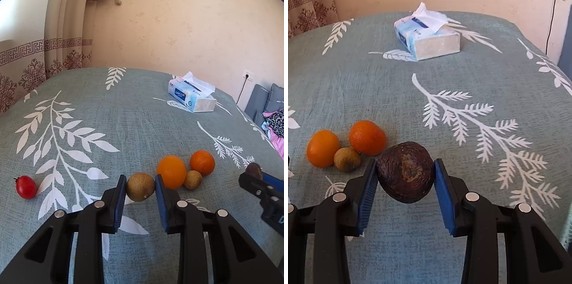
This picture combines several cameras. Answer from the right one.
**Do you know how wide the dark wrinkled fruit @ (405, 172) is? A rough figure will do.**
about 4 centimeters

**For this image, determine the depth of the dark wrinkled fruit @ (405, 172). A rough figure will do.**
about 11 centimeters

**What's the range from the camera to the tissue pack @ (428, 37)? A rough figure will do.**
about 28 centimeters

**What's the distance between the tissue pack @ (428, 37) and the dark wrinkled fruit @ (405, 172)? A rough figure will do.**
about 24 centimeters

